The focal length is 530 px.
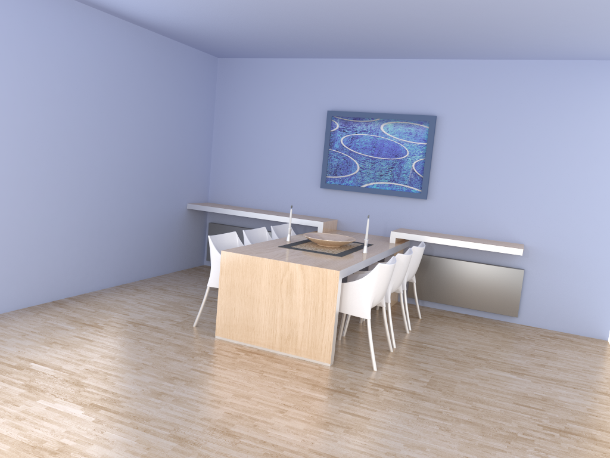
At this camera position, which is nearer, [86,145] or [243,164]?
[86,145]

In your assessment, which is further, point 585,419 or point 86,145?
point 86,145

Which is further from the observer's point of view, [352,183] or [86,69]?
[352,183]

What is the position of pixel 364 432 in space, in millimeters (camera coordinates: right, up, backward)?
(336, -1139, -2966)

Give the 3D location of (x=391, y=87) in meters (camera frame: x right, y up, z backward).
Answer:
(0.96, 1.57, -5.90)

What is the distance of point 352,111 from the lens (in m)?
6.10

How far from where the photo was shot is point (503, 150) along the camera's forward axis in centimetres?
548

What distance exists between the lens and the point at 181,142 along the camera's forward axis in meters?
6.30

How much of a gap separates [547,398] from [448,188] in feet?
8.61

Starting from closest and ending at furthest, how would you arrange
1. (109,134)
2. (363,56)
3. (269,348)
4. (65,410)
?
(65,410) → (269,348) → (109,134) → (363,56)

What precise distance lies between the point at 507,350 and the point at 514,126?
228cm

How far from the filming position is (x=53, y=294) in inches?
191

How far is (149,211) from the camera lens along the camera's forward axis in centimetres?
592

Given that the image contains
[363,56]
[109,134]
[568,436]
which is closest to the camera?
[568,436]

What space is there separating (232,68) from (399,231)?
3.00 m

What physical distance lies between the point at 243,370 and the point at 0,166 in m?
2.55

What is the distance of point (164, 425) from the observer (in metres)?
2.84

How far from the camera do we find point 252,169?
21.9ft

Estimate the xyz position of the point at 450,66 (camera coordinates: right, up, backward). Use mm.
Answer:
(1551, 1729, -5625)

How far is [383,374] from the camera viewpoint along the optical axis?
12.5 ft

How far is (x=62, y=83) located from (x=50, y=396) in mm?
2834

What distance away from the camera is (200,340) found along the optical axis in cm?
418

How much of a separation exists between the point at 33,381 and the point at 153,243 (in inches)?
116
